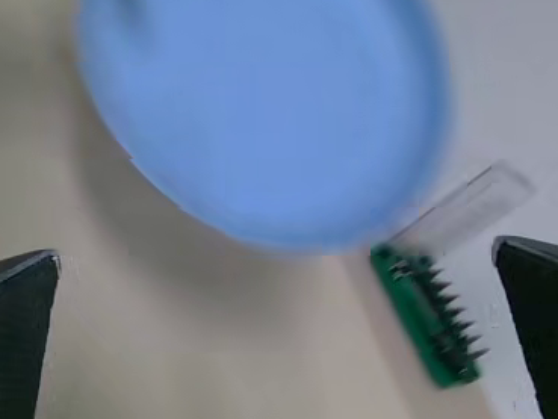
**What's the depth to point 213,171?**
26.7 centimetres

**What's the depth to point 307,239?**
27.3 centimetres

**What's the depth to point 286,195?**
28.0 centimetres

**What's the depth to point 197,80?**
27.7 centimetres

